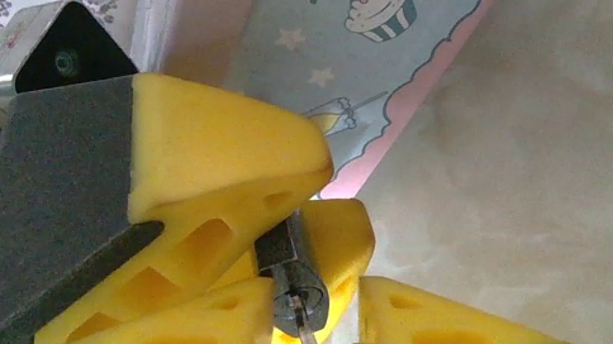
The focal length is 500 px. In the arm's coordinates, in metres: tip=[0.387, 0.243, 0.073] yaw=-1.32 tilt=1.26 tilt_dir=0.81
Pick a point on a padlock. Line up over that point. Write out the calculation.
Padlock: pixel (290, 276)
Where the gripper would land: (315, 302)
Error right in the image ≈ -0.002 m
Error up in the image ≈ 0.005 m
Image right, in the arm's axes = (cos(yaw), sin(yaw)) = (cos(-1.32), sin(-1.32)) = (0.248, -0.969)
Image up, in the arm's axes = (-sin(yaw), cos(yaw)) = (0.969, 0.248)
Move = error right · image right + error up · image up = -0.002 · (0.248, -0.969) + 0.005 · (0.969, 0.248) = (0.004, 0.003) m
New position = tip + move = (0.387, 0.243) + (0.004, 0.003) = (0.391, 0.246) m
Distance to move = √(0.004² + 0.003²) = 0.005 m
Lined up to begin with (within 0.02 m)? 0.005 < 0.02, so yes
